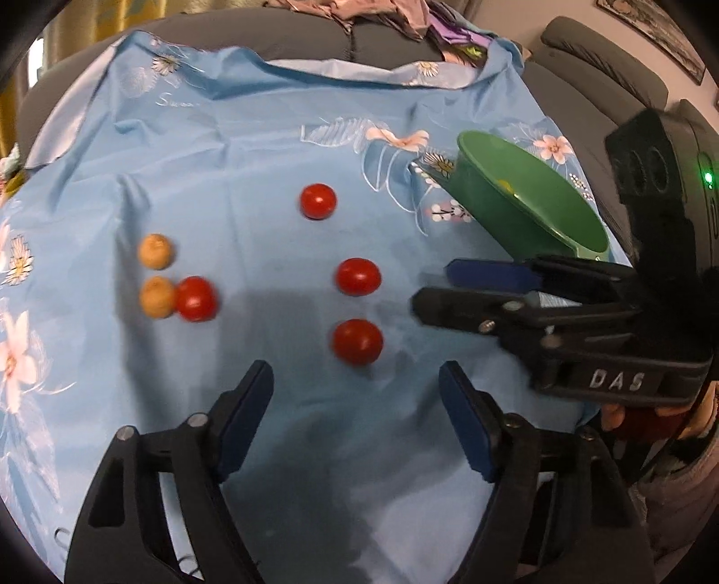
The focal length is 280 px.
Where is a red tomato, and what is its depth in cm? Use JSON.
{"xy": [358, 341], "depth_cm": 14.9}
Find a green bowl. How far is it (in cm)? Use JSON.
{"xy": [500, 173], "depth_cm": 31.2}
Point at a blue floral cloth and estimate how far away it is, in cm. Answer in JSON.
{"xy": [355, 483], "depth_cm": 11.3}
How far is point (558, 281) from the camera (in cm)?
12.7
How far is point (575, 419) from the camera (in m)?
0.170
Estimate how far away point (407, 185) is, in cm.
26.1
